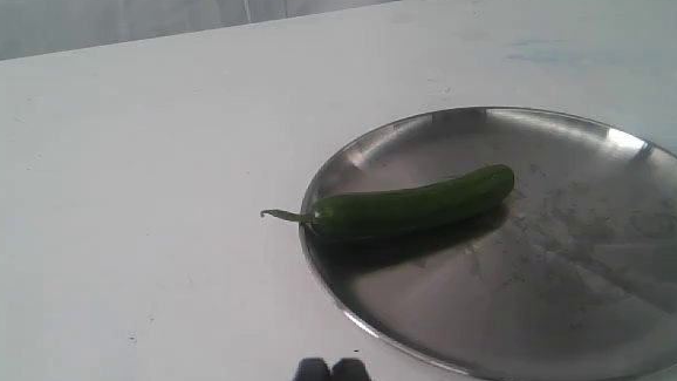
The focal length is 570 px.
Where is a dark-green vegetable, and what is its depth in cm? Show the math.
Position in the image: (412, 203)
Edge pixels: (304, 227), (513, 187)
Apparent span = √((513 - 304)² + (227 - 187)²) = 213 px
True span ≈ 13.9 cm
Distance from the camera = focal length × true span / apparent span = 570 × 13.9 / 213 = 37.2 cm
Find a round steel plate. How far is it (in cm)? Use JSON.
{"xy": [604, 333], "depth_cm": 29.6}
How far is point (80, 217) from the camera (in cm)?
40.7
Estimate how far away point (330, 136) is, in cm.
47.7
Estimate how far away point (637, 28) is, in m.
0.625
